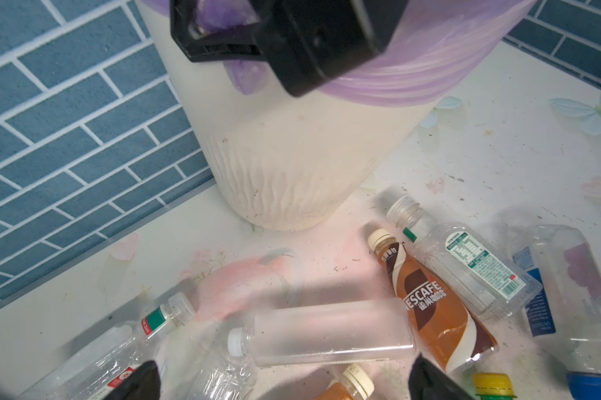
Is the blue-capped bottle at (x=574, y=324) closer to the image's left edge than to its right edge?
Answer: No.
Sideways bump of the blue-capped bottle at (x=574, y=324) with the gripper: trailing edge is right or left, camera view?
Answer: Left.
If this photo were printed and then turned round through a half circle, which side would the brown Nescafe bottle at (x=455, y=338) be on, left or right?
Answer: Left.
Which way, right or left, should a helper shove the brown Nescafe bottle at (x=455, y=338), as seen by the camera, so the gap between it and the gripper grows?
Answer: Right.
